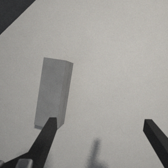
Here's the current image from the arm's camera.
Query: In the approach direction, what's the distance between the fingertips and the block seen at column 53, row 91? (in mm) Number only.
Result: 123
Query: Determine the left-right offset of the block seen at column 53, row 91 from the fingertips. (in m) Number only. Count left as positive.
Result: 0.068
